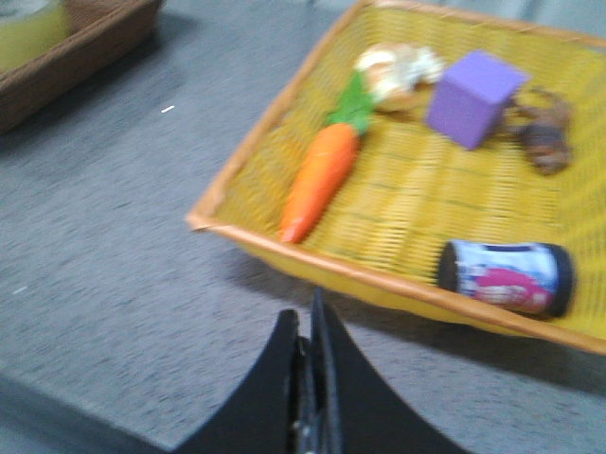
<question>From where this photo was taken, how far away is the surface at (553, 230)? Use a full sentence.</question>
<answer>From the lens, the surface at (553, 230) is about 39.1 centimeters away.</answer>
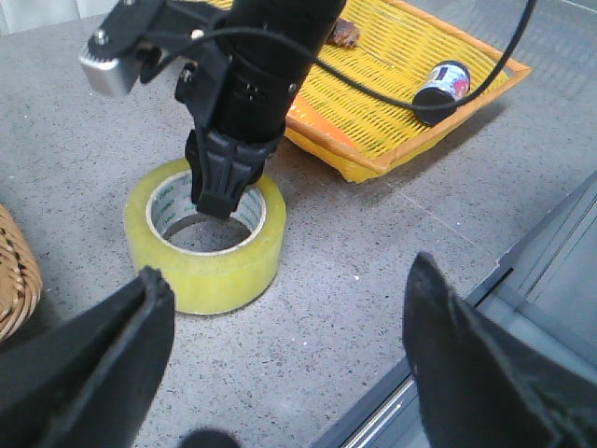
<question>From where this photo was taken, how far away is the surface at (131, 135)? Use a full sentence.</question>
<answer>From the lens, the surface at (131, 135) is about 47.4 centimeters away.</answer>
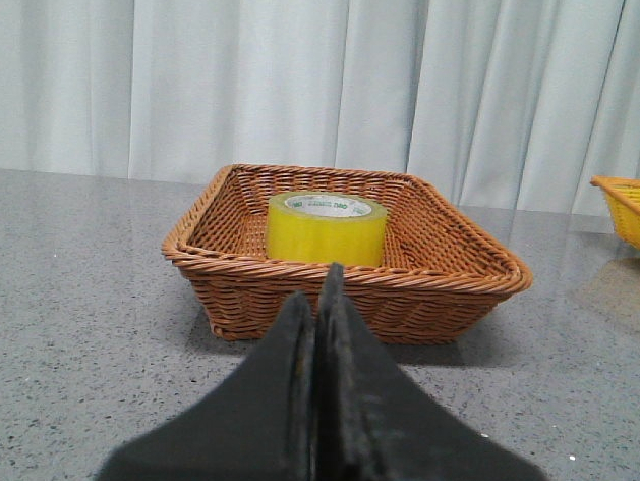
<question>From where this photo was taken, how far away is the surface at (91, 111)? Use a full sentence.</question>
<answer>From the lens, the surface at (91, 111) is about 74.4 centimeters away.</answer>
